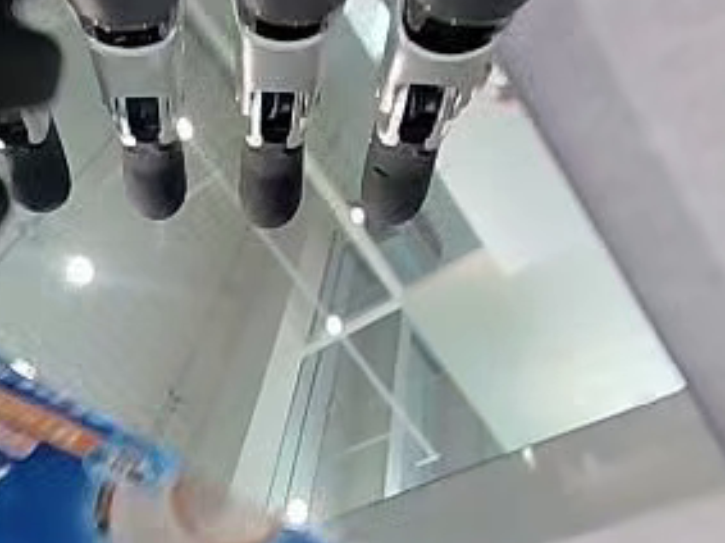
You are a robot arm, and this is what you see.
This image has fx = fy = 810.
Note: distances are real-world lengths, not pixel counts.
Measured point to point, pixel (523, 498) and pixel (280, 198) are 0.55 meters apart.
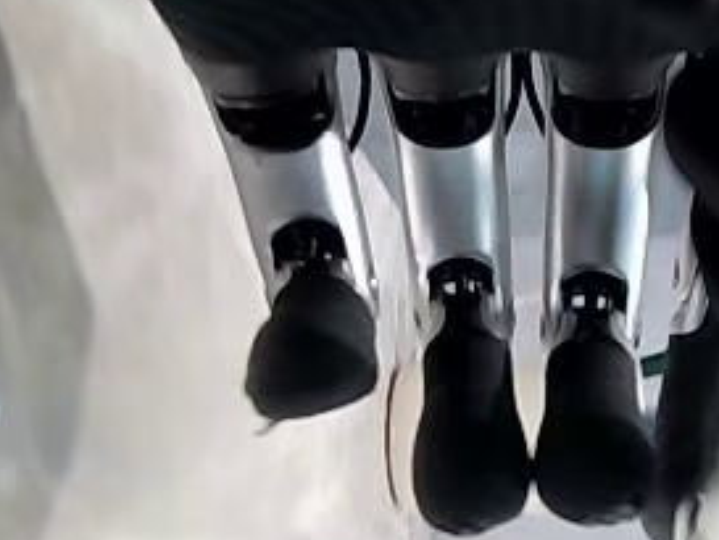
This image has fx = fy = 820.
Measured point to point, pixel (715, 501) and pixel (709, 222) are 0.05 meters apart.
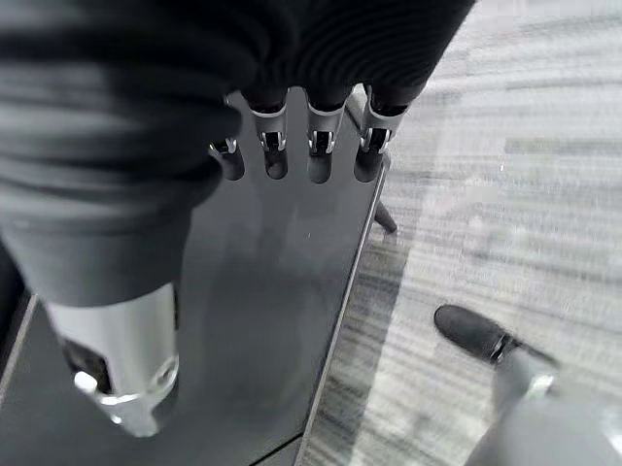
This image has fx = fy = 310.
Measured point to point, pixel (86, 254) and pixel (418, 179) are 0.67 meters apart.
